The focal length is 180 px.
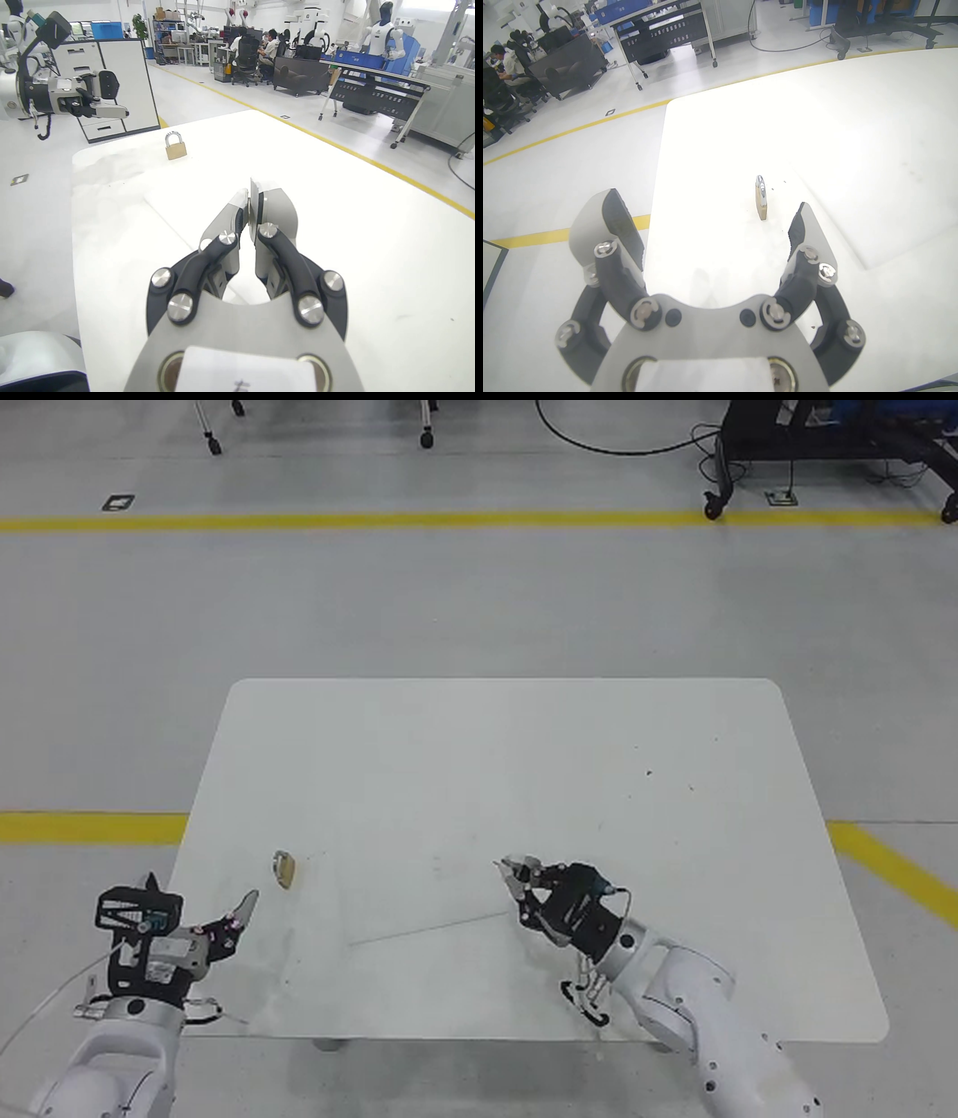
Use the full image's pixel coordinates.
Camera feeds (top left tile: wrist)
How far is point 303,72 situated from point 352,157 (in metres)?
3.433

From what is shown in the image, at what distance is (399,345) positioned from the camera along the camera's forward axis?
166 mm

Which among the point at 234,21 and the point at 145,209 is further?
the point at 234,21

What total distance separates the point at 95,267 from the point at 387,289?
1.268ft

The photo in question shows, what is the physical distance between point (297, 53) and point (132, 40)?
283.3 centimetres

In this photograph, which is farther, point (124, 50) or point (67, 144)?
point (67, 144)

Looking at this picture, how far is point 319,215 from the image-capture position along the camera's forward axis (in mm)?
303

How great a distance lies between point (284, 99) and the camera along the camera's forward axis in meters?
3.245

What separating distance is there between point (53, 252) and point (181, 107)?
242.0 centimetres

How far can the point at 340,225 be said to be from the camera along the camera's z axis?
28.6 centimetres

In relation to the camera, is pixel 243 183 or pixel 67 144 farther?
pixel 67 144

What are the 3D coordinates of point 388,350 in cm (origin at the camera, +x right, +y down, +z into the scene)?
(15.5, 17.3, 16.4)

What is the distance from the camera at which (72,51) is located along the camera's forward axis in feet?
4.451

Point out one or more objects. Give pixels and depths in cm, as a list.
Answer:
- silver shackle (180, 138): 42.6 cm

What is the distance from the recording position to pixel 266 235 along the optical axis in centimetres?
8.6

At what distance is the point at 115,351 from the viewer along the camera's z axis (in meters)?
0.162

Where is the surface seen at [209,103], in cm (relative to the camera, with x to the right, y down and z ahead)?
(-49.9, -137.1, 290.8)

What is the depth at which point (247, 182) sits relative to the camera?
1.190 ft
